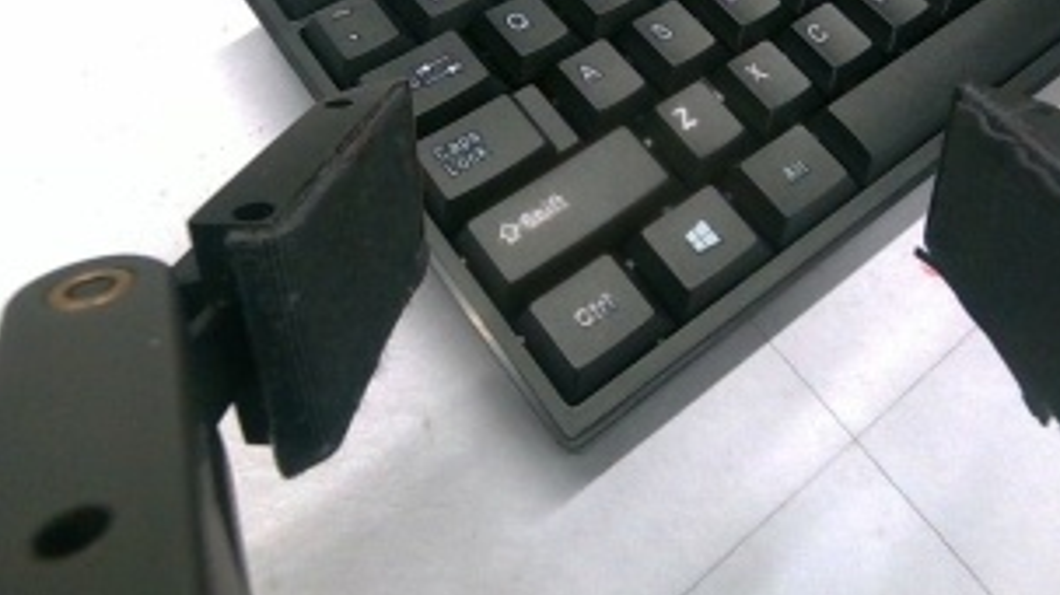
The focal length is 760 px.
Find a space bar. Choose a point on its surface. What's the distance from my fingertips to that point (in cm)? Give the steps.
Where the fingertips would meet: at (660, 170), depth ≈ 10.8 cm
Space bar: at (886, 117), depth ≈ 15.3 cm
Forward = object depth − fingertip depth = 15.3 − 10.8 = 4.5 cm
Right of the fingertips ≈ 4.8 cm
Down from the fingertips ≈ -1.3 cm
Straight-line distance = √(forward² + right² + down²) = √(4.5² + 4.8² + (-1.3)²) = 6.7 cm
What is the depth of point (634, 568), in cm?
12.4
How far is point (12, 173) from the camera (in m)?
0.152
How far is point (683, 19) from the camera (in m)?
0.159
